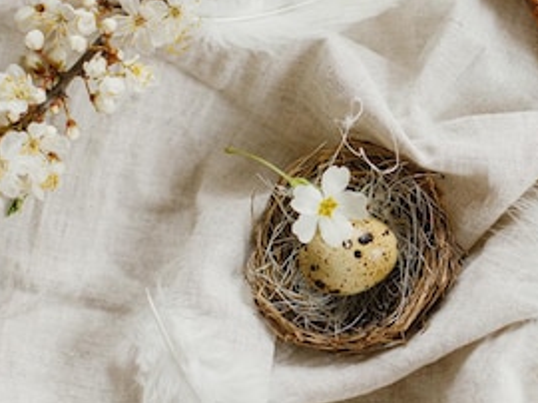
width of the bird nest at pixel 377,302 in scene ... 6.6 centimeters
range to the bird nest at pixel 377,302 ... 53.0 centimeters
